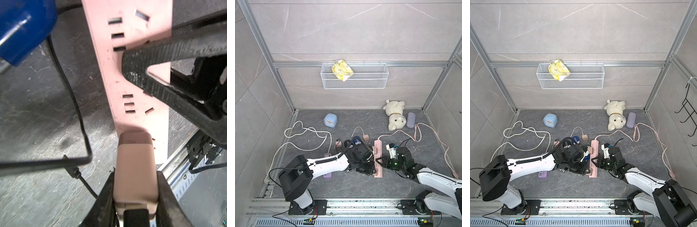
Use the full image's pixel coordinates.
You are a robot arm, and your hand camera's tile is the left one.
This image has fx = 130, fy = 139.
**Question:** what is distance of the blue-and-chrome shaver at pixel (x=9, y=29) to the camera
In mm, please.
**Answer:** 86 mm.

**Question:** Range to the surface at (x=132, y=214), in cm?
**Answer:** 6.7 cm.

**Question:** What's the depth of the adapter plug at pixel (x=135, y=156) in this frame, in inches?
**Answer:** 3.3 in.

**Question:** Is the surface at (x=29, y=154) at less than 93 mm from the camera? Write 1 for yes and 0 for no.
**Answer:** 0

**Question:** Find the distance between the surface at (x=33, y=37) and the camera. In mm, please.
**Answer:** 96 mm.

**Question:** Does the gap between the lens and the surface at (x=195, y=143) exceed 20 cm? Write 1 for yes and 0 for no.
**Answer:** 1

